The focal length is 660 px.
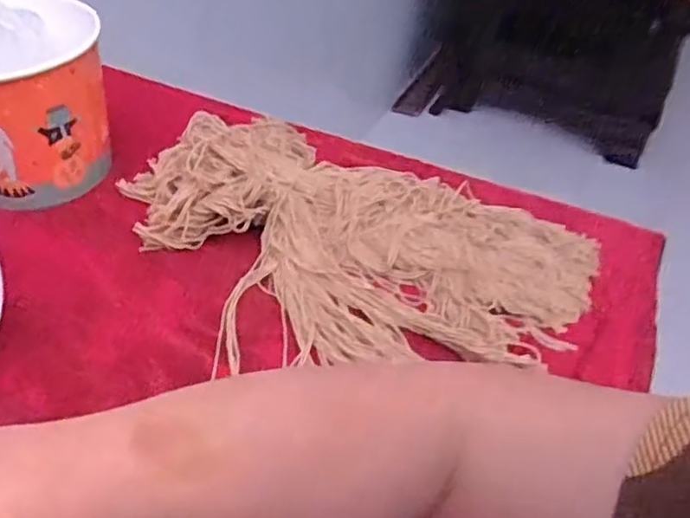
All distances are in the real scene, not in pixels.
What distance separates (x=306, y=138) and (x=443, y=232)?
19.2 centimetres

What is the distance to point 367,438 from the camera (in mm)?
281

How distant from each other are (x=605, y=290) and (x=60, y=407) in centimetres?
42.8

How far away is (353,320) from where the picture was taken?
0.491m

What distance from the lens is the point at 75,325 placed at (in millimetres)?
487

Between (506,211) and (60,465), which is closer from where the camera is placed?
(60,465)

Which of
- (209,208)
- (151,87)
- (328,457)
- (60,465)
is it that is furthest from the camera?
(151,87)

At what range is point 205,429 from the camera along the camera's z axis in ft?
0.881

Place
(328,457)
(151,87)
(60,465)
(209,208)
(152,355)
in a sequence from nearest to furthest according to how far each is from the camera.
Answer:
(60,465) < (328,457) < (152,355) < (209,208) < (151,87)

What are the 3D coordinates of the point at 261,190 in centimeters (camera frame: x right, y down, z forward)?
(-6.7, -5.5, 52.9)

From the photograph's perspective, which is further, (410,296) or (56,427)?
(410,296)

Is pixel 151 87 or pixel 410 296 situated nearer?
pixel 410 296

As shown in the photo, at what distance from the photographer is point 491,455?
0.929 feet

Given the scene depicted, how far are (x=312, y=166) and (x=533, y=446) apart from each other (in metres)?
0.362

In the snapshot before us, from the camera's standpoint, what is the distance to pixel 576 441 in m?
0.277

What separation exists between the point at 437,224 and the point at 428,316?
0.089 metres

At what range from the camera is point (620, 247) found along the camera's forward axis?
56.8 cm

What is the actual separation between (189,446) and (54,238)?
0.345 meters

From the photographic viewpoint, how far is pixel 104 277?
52.2 cm

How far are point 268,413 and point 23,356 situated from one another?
269mm

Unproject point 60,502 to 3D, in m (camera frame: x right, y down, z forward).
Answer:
(-0.102, 0.087, 0.236)

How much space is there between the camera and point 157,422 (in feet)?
0.873

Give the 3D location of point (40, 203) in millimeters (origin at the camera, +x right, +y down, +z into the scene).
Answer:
(-270, -49, 584)
